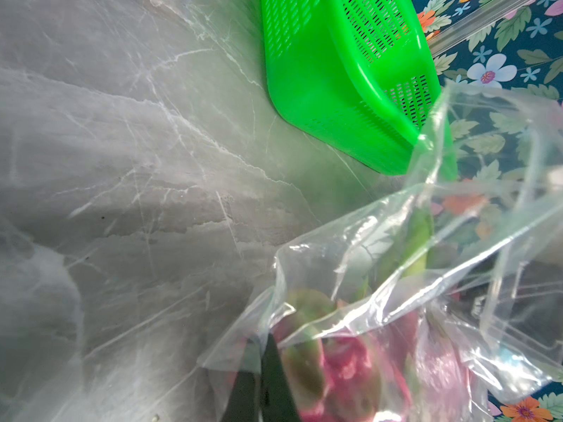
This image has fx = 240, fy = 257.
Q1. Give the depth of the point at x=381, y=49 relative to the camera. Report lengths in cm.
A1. 44.1 cm.

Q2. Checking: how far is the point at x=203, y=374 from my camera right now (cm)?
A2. 13.9 cm.

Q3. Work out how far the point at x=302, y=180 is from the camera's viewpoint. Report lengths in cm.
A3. 25.1 cm.

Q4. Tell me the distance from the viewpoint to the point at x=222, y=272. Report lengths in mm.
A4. 161 mm.

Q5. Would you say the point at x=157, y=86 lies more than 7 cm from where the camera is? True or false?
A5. True.

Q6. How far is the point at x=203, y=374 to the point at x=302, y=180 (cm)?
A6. 18.0 cm.

